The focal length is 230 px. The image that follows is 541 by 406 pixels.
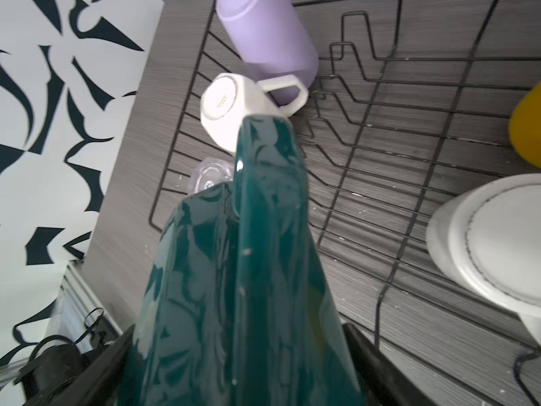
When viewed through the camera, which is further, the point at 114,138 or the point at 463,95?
the point at 114,138

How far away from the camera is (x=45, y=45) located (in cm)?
39.2

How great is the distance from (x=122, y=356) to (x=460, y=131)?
0.33 metres

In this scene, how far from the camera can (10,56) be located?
14.09 inches

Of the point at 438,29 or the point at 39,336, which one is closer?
the point at 438,29

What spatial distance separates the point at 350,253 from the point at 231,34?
10.31 inches

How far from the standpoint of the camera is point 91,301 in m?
0.49

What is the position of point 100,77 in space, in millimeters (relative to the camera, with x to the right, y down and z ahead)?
(-395, -271, 483)

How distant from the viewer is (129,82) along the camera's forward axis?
1.759 ft

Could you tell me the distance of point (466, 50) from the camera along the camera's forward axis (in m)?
0.27

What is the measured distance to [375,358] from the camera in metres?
0.07

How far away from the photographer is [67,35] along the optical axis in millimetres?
415

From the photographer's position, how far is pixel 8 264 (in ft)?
1.48

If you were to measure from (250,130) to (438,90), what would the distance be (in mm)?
289

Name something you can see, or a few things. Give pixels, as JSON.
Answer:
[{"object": "teal mug", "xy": [239, 266]}]

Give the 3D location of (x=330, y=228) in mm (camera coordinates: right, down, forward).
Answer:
(74, 30, 298)

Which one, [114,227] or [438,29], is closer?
[438,29]

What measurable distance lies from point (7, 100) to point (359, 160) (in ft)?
2.04
